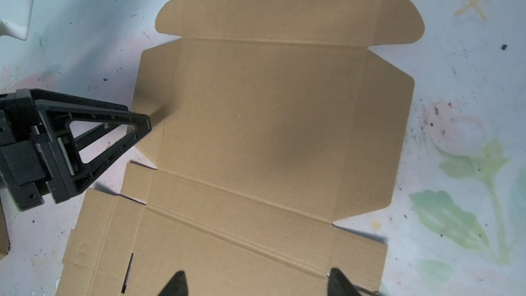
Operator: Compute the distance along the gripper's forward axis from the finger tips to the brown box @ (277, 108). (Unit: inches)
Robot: 6.0 inches
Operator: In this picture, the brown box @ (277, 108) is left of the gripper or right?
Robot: right
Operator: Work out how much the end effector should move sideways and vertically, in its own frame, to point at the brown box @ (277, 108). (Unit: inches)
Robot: right by 1.0 inches; up by 0.8 inches
